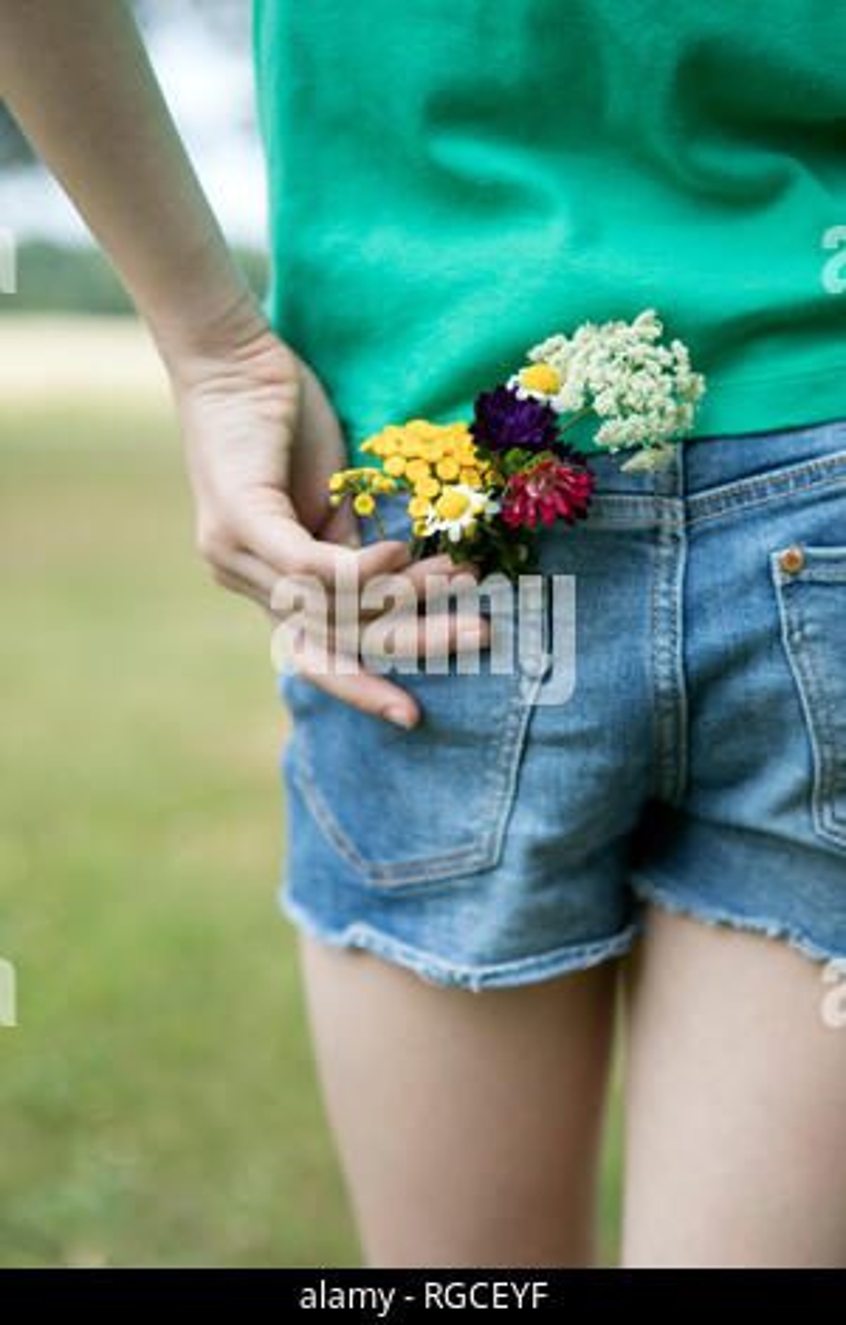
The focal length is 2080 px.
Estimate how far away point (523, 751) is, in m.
0.924
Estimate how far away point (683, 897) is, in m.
0.992
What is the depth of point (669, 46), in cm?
86.5
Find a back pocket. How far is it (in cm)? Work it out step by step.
Position in the image: (415, 771)
Opposite edges: (311, 807), (525, 734)
Size in pixels = √((525 − 311)² + (807 − 734)²) = 226 px
True size ≈ 10.4 cm
Depth = focal length × true size / size in pixels = 2080 × 10.4 / 226 = 95.7 cm
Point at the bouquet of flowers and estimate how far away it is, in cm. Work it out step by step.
Position in the image: (528, 446)
Opposite edges: (376, 528), (689, 359)
Size in pixels = √((689 − 376)² + (528 − 359)²) = 356 px
True size ≈ 15.2 cm
Depth = focal length × true size / size in pixels = 2080 × 15.2 / 356 = 88.8 cm
